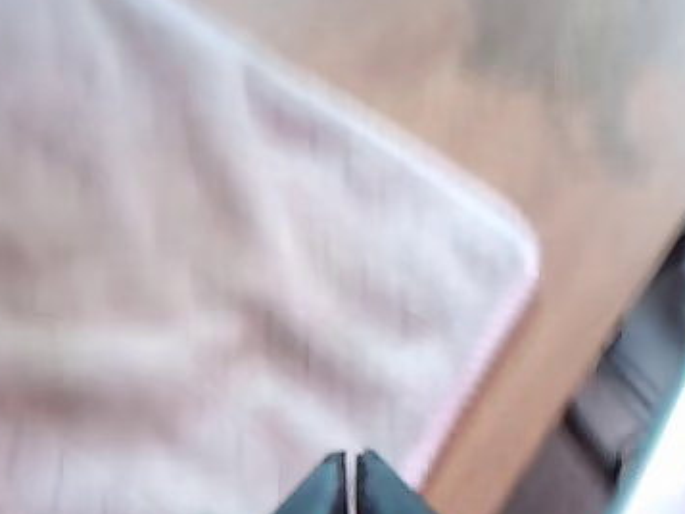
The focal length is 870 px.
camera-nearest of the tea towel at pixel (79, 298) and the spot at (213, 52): The tea towel at pixel (79, 298)
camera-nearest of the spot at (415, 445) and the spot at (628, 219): The spot at (415, 445)
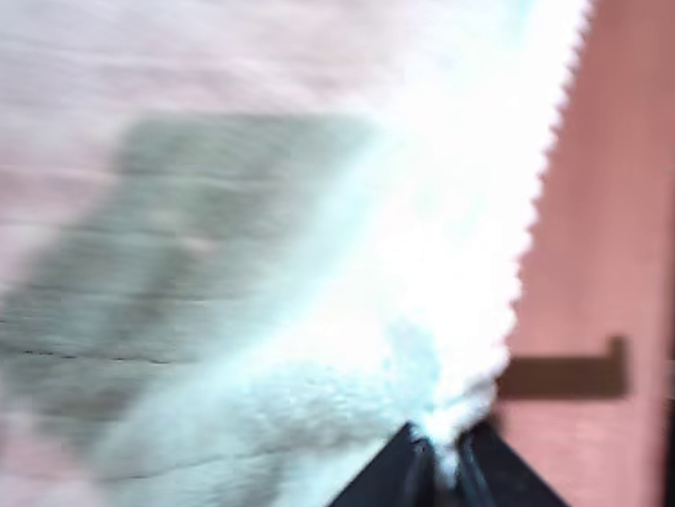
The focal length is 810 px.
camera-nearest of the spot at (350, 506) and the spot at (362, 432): The spot at (350, 506)
